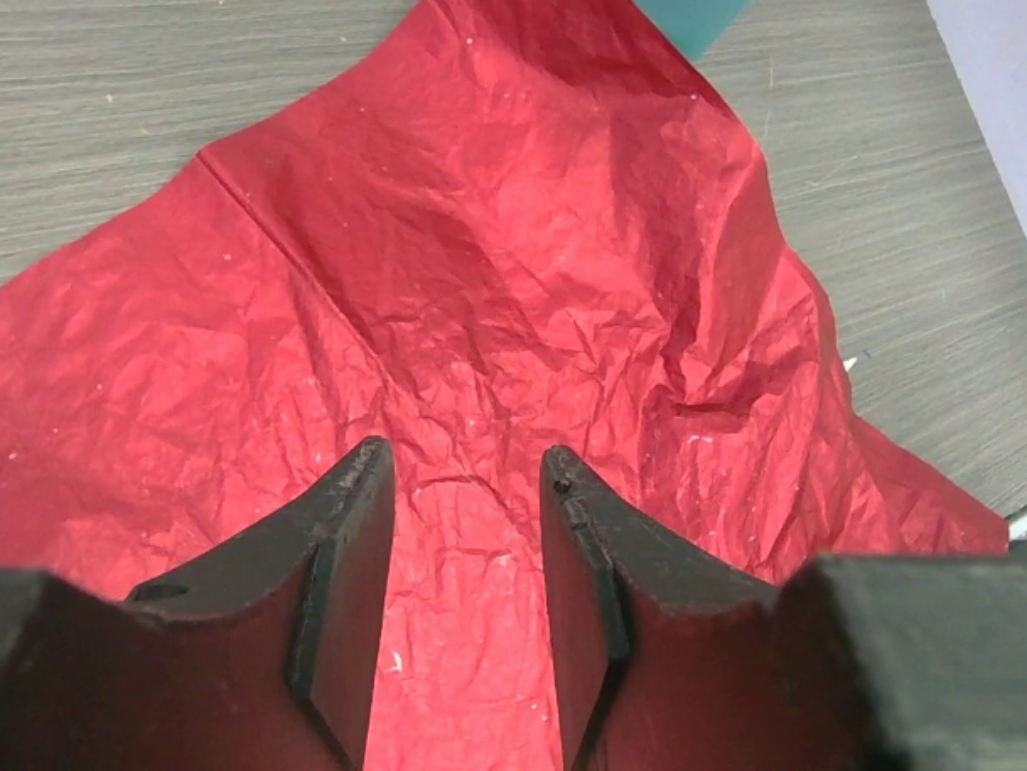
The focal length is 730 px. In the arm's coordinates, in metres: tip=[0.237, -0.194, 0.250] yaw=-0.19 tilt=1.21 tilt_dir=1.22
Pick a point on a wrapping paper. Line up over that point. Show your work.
Wrapping paper: at (467, 265)
Where the gripper would land: (286, 538)
Gap right in the image ~ 0.090 m
Gap up in the image ~ 0.157 m
Image right, in the arm's axes = (cos(yaw), sin(yaw)) = (cos(-0.19), sin(-0.19)) = (0.982, -0.189)
Image up, in the arm's axes = (-sin(yaw), cos(yaw)) = (0.189, 0.982)
Move = gap right * image right + gap up * image up = 0.090 * (0.982, -0.189) + 0.157 * (0.189, 0.982) = (0.118, 0.137) m
Goal = tip + move = (0.237, -0.194) + (0.118, 0.137) = (0.355, -0.057) m
Length of the move = sqrt(0.118**2 + 0.137**2) = 0.181 m
Already lined up (within 0.02 m)? 0.181 >= 0.02, so no
